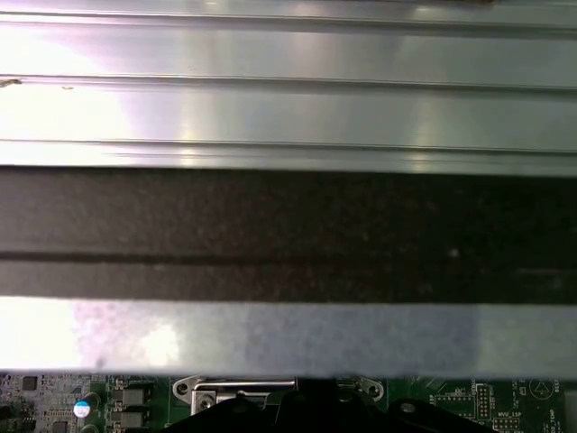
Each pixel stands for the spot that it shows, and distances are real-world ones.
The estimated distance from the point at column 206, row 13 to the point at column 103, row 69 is three inches.
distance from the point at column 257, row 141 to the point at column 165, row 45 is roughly three inches
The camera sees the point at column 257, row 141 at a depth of nine inches.
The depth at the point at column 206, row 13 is nine inches.
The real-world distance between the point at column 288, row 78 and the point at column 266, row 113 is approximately one inch.
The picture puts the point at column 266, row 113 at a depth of nine inches.
